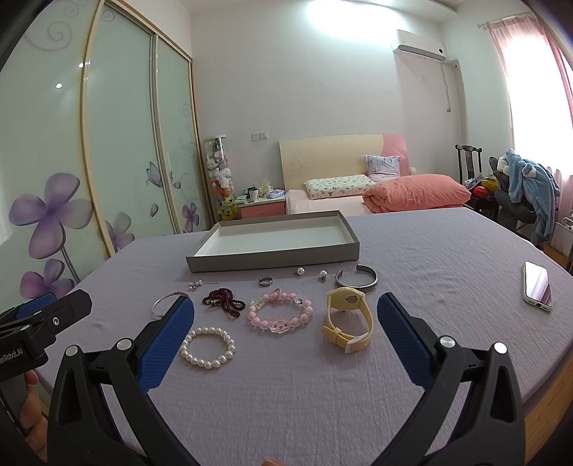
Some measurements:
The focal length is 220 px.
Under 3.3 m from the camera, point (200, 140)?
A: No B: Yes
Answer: B: Yes
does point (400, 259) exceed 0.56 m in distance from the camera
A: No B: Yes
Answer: A: No
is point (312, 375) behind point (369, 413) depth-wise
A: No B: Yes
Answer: B: Yes
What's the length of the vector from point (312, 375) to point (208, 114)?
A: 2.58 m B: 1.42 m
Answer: A: 2.58 m
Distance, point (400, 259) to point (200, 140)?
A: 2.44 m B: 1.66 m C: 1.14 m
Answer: A: 2.44 m
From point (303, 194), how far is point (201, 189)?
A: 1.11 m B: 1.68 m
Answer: A: 1.11 m
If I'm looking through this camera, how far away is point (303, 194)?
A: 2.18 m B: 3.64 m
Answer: A: 2.18 m
